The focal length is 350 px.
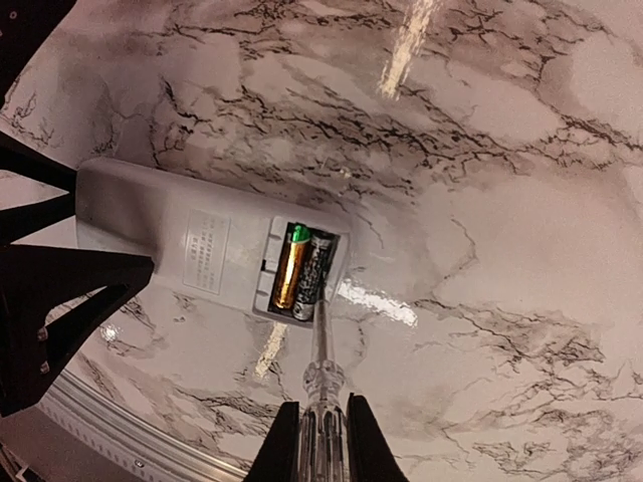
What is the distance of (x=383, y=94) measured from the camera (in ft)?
0.426

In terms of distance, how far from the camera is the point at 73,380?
241mm

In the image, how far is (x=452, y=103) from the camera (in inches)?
4.96

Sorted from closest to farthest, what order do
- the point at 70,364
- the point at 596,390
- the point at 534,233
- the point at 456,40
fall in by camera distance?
the point at 456,40 < the point at 534,233 < the point at 596,390 < the point at 70,364

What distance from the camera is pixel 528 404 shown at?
169mm

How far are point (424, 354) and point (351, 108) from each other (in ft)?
0.412

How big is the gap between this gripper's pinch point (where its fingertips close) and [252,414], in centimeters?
13.5

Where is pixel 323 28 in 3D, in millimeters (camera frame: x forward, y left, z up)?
(124, -4, 86)

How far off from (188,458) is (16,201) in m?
0.248

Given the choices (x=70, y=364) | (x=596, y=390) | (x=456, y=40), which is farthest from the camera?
(x=70, y=364)

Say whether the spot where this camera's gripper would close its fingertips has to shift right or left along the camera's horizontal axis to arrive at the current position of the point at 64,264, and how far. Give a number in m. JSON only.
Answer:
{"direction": "left", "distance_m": 0.079}

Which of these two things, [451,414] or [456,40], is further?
[451,414]

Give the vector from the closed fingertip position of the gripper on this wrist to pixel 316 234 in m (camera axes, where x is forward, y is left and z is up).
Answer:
(0.046, 0.001, 0.053)

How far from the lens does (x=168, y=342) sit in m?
0.196

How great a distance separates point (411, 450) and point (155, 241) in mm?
202

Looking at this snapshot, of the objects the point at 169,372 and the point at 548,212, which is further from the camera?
the point at 169,372

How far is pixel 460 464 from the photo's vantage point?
7.70 inches

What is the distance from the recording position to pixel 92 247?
14.9 cm

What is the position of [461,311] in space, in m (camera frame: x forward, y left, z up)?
(0.156, -0.072, -0.036)

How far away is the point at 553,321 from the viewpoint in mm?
149

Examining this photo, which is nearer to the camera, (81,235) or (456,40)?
(456,40)

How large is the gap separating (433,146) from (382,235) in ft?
0.146

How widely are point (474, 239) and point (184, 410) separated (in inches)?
8.63

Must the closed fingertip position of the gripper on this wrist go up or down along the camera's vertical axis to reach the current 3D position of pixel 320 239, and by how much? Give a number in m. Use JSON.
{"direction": "up", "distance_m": 0.051}

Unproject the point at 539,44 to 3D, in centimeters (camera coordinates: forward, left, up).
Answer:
(10.9, -9.5, 8.2)

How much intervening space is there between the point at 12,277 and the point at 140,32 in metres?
0.131

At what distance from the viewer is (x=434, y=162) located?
0.135m
